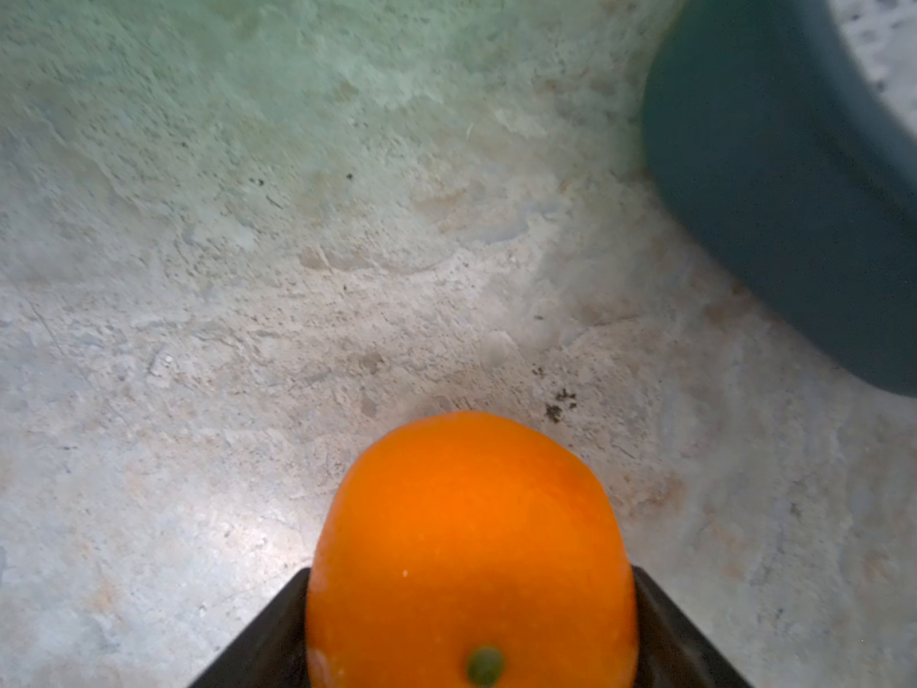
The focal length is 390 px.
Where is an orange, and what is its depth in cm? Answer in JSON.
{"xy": [470, 562], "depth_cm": 6.7}
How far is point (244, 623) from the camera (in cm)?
12.2
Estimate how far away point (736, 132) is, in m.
0.086
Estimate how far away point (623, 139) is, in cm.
13.0
